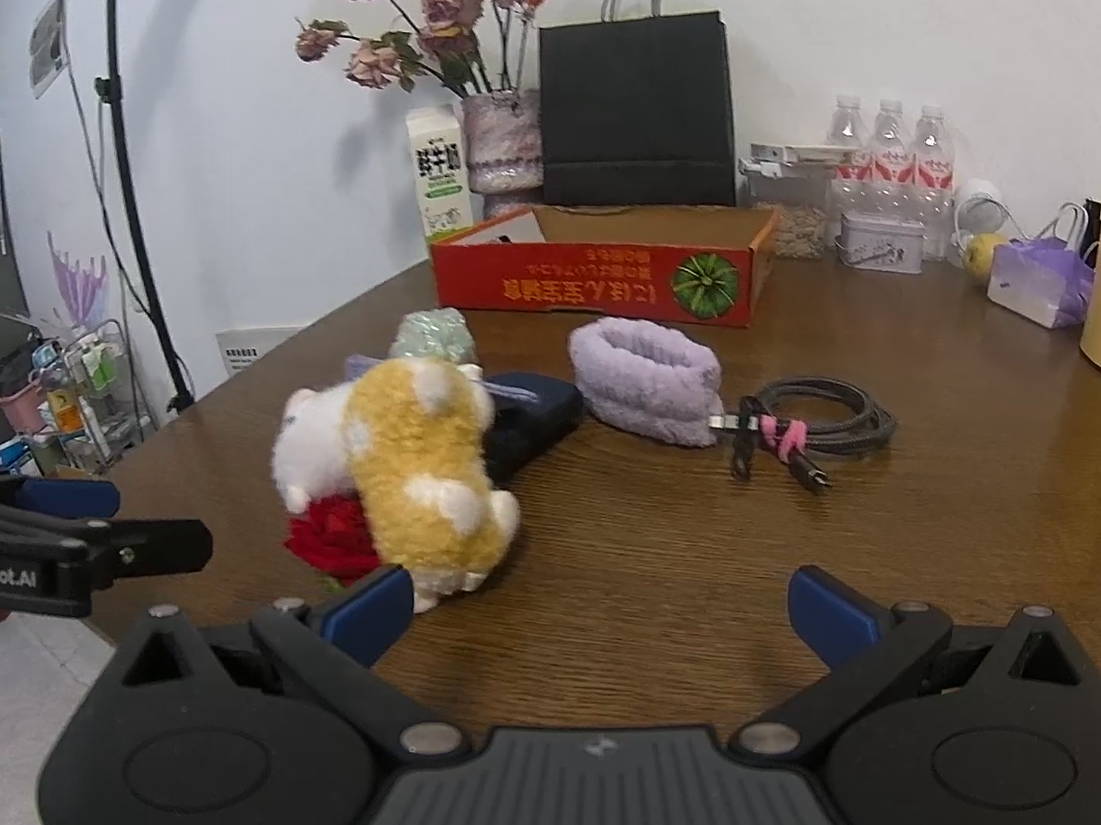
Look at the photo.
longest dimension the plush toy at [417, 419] I'd put the plush toy at [417, 419] at 97 millimeters.
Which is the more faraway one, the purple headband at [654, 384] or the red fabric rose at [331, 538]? The purple headband is the more distant one.
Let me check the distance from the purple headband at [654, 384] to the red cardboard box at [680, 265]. Approximately 206 millimeters.
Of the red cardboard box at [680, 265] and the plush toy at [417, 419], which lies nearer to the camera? The plush toy.
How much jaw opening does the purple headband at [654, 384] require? I'd put it at 63 millimeters.
